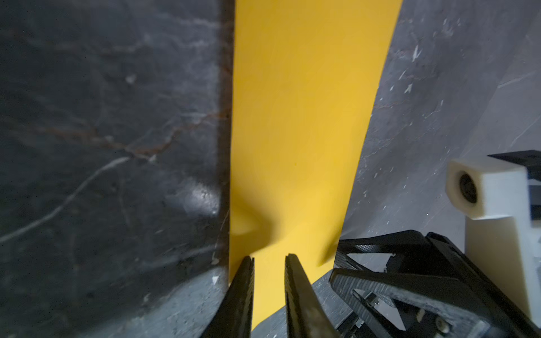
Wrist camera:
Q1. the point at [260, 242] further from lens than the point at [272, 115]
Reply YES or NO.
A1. YES

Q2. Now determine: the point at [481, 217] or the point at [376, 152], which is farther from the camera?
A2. point at [376, 152]

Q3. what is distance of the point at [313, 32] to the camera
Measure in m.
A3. 0.074

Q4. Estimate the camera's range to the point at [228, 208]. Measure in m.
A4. 0.084

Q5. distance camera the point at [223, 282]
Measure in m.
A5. 0.101

